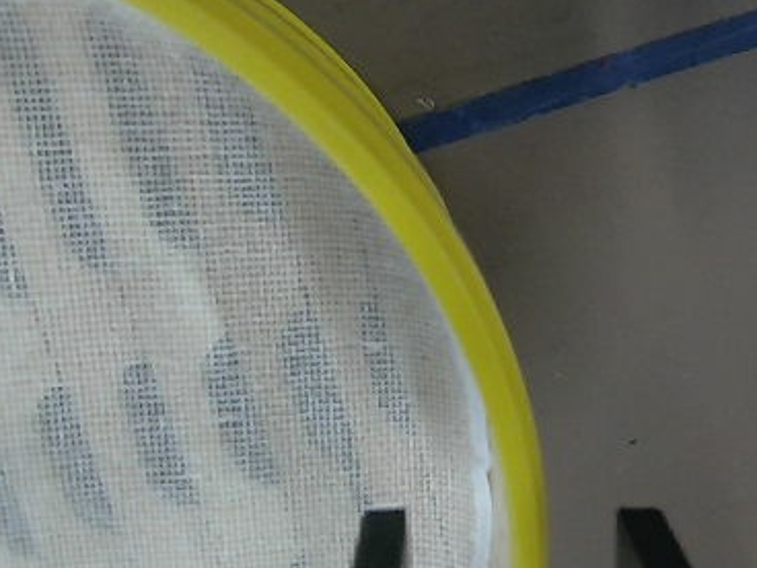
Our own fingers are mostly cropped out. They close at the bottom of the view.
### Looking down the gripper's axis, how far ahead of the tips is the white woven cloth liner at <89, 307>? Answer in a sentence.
The forward offset of the white woven cloth liner at <89, 307> from the gripper's fingertips along the gripper's pointing direction is 1.5 cm.

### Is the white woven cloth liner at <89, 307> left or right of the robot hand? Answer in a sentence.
To bring the tool in line with the white woven cloth liner at <89, 307>, nudge it left.

